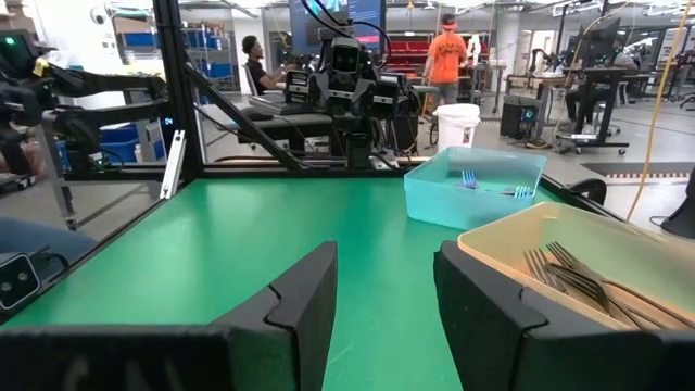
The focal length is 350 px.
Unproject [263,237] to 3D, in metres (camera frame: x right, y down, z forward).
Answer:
(-0.124, 0.057, 0.501)

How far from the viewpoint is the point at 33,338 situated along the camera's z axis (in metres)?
0.036

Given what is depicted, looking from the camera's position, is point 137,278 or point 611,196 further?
point 611,196

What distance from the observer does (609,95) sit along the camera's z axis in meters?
3.801

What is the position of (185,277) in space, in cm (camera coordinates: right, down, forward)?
(-19.0, 9.2, 40.5)

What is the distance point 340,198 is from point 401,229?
161 mm

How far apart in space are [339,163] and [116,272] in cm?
49.1

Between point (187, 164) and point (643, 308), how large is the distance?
76.6 centimetres

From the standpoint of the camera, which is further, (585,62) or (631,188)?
(585,62)

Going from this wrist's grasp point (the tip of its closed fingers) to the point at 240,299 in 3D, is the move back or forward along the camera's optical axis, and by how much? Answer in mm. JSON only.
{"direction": "forward", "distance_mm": 259}

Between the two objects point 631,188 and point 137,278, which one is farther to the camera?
point 631,188

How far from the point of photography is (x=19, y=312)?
13.71 inches

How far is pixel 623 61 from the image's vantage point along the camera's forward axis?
12.138ft

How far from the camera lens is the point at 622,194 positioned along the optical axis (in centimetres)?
281.3

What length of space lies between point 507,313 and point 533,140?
4912 millimetres

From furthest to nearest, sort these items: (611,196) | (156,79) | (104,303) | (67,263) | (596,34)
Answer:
(596,34), (611,196), (156,79), (67,263), (104,303)

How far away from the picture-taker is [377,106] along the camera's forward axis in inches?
23.12

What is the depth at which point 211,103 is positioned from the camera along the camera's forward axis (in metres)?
0.765

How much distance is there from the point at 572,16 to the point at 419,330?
556.0 centimetres

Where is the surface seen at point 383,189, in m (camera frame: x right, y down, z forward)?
(0.065, -0.015, 0.699)

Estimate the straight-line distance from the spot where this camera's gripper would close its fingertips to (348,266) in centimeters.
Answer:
33.0

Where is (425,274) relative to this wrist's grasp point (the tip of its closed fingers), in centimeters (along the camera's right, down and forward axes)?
(7.7, 7.2, 30.9)

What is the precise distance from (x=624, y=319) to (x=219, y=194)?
611mm

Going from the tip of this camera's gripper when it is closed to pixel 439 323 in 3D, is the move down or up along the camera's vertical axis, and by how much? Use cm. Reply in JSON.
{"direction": "down", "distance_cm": 10.2}

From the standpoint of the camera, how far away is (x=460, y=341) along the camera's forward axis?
0.276 ft

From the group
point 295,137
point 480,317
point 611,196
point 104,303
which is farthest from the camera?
point 611,196

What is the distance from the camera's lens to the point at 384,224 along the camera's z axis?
1.790 feet
